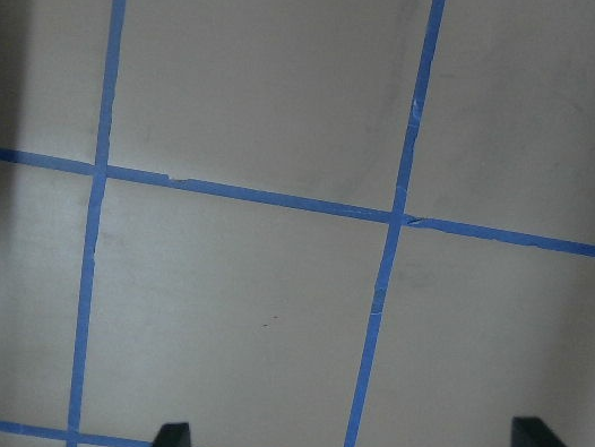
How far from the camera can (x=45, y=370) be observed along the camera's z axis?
0.459m

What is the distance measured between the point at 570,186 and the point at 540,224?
4.1 cm

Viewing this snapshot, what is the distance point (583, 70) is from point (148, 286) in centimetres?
40.4

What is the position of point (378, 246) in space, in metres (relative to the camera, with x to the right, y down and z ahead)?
(0.069, 0.019, 0.449)

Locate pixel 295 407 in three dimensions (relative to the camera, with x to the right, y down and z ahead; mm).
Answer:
(-2, 166, 469)

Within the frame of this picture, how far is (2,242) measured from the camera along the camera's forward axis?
441mm

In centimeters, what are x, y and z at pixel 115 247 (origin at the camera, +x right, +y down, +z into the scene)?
(-15.2, 2.0, 44.4)

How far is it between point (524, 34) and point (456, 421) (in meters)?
0.340

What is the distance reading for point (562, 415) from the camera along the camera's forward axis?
476 mm

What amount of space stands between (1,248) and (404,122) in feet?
1.148

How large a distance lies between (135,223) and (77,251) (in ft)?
0.179

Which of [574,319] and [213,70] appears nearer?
[213,70]

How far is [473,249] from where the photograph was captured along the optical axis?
17.76 inches

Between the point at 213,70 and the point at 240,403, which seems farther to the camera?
the point at 240,403

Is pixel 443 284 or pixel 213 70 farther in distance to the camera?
pixel 443 284

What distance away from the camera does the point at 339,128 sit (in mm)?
434

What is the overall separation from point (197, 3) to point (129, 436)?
0.373m

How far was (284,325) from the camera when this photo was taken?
45.7cm

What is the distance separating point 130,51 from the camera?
422 millimetres

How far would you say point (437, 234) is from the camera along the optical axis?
17.67 inches

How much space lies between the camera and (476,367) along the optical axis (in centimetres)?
46.7
